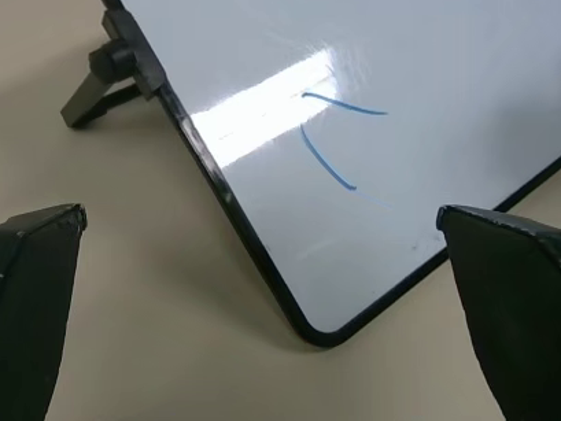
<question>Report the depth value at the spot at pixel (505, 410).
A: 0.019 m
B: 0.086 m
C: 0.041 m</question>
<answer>B</answer>
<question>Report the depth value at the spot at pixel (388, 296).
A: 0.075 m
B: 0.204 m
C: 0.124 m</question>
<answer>B</answer>
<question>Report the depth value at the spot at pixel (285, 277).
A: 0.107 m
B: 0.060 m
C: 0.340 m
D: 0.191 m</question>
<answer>D</answer>
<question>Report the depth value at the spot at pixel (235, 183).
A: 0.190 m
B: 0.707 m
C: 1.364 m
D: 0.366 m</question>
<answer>A</answer>
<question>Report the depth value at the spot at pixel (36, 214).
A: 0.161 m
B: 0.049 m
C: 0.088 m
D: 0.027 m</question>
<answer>C</answer>
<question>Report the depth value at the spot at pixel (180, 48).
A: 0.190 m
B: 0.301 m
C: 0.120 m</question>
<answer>A</answer>
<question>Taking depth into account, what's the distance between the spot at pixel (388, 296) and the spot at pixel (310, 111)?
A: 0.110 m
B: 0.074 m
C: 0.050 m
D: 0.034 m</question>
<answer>B</answer>
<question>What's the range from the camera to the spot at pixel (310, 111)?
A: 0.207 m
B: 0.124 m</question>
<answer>A</answer>
